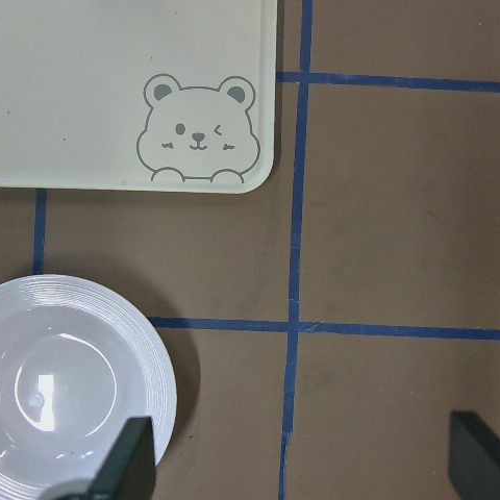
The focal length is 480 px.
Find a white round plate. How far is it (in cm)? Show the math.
Location: (42, 370)
Edges: (16, 279), (75, 480)
Apparent size = sqrt((75 - 16)^2 + (480 - 279)^2) = 209 px
True size: about 19.7 cm
Depth = focal length * true size / apparent size = 480 * 19.7 / 209 = 45.2 cm
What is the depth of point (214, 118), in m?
0.462
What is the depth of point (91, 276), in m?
0.466
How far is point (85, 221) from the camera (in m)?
0.464
